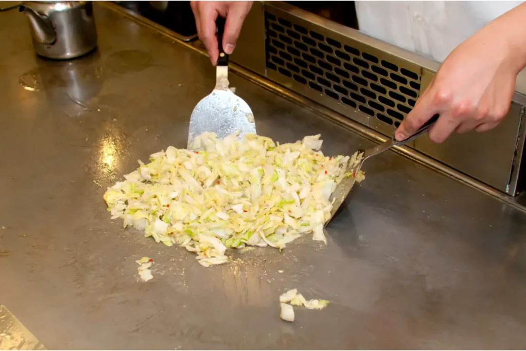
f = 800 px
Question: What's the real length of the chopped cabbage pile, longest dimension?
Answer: around 0.38 metres

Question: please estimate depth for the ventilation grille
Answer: The ventilation grille sits about 1.34 metres away.

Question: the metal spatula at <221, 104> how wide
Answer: Roughly 0.08 metres.

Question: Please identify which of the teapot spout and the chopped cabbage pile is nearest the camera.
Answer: It looks like the chopped cabbage pile is nearer.

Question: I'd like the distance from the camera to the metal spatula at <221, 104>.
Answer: Looks like 1.28 metres.

